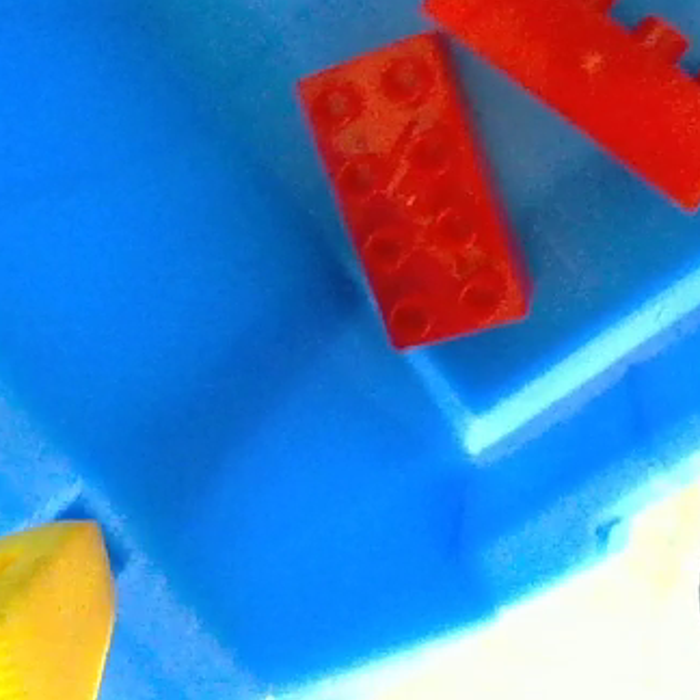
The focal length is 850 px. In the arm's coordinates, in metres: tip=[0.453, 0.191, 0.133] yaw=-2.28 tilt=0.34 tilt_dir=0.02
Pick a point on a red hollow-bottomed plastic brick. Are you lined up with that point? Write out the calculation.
Red hollow-bottomed plastic brick: pixel (387, 111)
Going straight down, the gripper lands at: (507, 317)
Offset right in the picture ≈ -0.025 m
Offset up in the picture ≈ 0.044 m
Picture right, in the arm's axes = (cos(yaw), sin(yaw)) = (cos(-2.28), sin(-2.28)) = (-0.651, -0.759)
Picture up, in the arm's axes = (-sin(yaw), cos(yaw)) = (0.759, -0.651)
Move = offset right · picture right + offset up · picture up = -0.025 · (-0.651, -0.759) + 0.044 · (0.759, -0.651) = (0.050, -0.010) m
Target = tip + move = (0.453, 0.191) + (0.050, -0.010) = (0.503, 0.181) m
Length of the move = √(0.050² + (-0.010)²) = 0.051 m
Lined up (within 0.02 m)? 0.051 ≥ 0.02, so no
